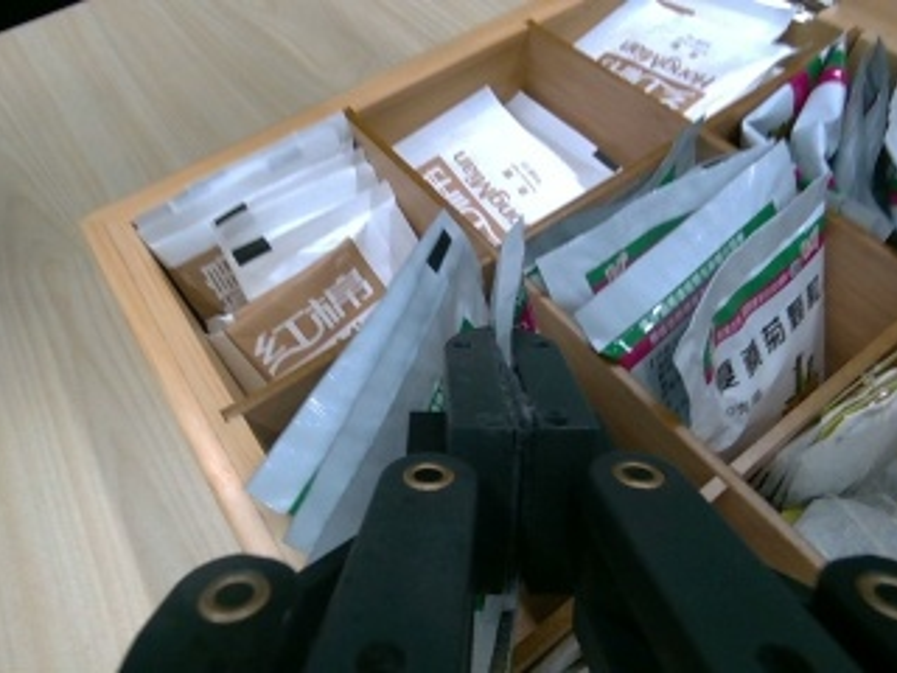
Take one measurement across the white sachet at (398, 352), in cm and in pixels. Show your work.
Real size ≈ 6.5 cm
Edge pixels: (286, 535), (467, 241)
Size in pixels = √((467 - 286)² + (535 - 241)²) = 345 px
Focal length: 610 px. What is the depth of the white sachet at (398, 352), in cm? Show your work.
Depth = focal length · real size / size in pixels = 610 · 6.5 / 345 = 11.5 cm
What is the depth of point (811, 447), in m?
0.135
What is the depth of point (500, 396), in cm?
8.4
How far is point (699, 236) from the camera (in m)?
0.132
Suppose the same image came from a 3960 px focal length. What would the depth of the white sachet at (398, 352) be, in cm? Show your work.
Depth = focal length · real size / size in pixels = 3960 · 6.5 / 345 = 74.6 cm
